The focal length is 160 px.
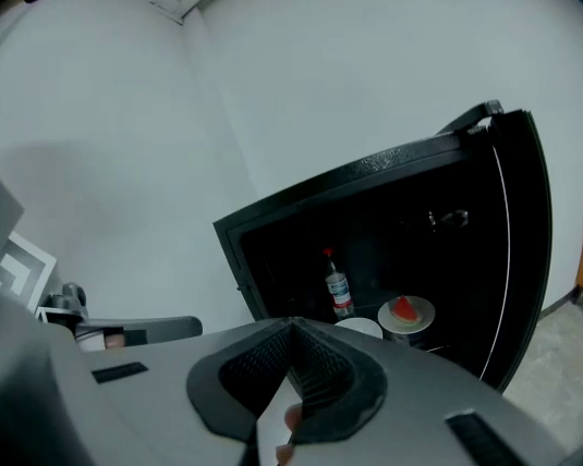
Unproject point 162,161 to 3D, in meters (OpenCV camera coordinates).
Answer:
(-0.426, -0.239, 0.444)

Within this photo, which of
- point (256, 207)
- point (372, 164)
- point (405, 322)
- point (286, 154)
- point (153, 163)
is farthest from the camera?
point (286, 154)

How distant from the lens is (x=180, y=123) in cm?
52.5

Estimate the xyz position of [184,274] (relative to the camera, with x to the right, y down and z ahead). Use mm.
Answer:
(-316, 123, 430)

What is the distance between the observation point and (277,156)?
0.59 meters

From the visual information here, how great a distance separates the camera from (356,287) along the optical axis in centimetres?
48.7

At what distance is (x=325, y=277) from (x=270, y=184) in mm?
391

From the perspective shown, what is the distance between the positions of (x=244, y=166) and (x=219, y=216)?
226mm

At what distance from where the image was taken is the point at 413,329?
0.29m

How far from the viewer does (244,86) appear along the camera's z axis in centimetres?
57.1

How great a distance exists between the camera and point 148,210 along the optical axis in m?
0.38

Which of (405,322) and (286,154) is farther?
(286,154)

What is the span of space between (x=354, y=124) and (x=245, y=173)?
444mm

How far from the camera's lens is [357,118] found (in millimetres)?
467

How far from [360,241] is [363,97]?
1.600 ft

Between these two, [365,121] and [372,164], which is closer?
[372,164]

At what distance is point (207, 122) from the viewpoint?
648 millimetres

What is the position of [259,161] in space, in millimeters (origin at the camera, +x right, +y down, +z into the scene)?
(-124, -280, 612)

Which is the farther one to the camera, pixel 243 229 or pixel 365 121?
pixel 365 121

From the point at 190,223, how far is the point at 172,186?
137mm

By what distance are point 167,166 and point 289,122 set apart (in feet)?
1.49

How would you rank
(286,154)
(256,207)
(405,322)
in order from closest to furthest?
1. (256,207)
2. (405,322)
3. (286,154)

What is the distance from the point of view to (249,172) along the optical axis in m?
0.63
